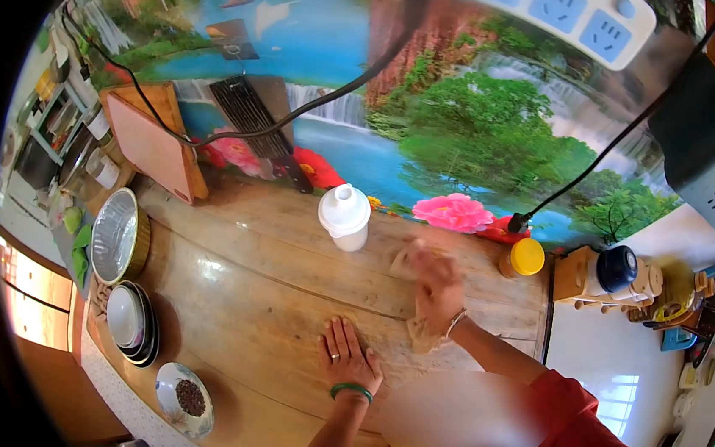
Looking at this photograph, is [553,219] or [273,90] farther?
[553,219]

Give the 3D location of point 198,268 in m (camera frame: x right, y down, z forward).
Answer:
(-0.391, 0.111, 0.542)

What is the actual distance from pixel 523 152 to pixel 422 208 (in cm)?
24.4

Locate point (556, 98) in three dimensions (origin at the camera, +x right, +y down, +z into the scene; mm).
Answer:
(189, -123, 175)

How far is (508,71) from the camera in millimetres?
177

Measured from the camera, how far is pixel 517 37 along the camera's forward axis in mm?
143

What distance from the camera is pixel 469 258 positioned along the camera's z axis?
51.5cm

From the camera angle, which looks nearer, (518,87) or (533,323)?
(518,87)

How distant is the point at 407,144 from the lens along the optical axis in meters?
0.332

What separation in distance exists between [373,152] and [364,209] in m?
0.090

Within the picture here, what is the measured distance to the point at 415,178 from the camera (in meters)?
0.405

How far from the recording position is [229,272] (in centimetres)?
53.5

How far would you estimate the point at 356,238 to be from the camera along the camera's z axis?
19.80 inches

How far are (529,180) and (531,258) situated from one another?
0.598ft

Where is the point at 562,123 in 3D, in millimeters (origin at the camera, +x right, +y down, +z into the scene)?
(214, -106, 196)

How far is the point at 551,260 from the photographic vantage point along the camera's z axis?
0.494 meters

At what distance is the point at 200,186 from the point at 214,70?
29.4 centimetres

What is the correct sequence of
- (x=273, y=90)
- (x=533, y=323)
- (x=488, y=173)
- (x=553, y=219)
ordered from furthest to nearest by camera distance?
(x=533, y=323), (x=553, y=219), (x=488, y=173), (x=273, y=90)

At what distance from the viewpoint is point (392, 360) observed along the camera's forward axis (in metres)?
0.447

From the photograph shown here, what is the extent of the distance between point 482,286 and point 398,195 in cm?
26.1

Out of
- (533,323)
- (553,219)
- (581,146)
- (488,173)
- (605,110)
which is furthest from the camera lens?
(533,323)

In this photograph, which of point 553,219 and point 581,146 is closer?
point 581,146

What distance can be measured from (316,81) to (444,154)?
0.191 m
